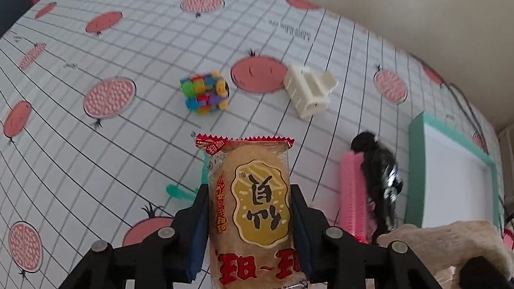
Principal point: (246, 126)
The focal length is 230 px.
Input: With axes x right, y down, z forward, give the vector in m that goes from the camera to the pink comb.
Output: (0.095, 0.054, 0.181)
Input: xyz of the rice cracker packet relative to the camera, in m, axes x right, y down, z forward.
Output: (0.003, 0.041, 0.093)
Input: With axes x right, y down, z forward, give the vector in m that goes from the camera to the multicoloured block toy.
Output: (-0.038, -0.034, 0.202)
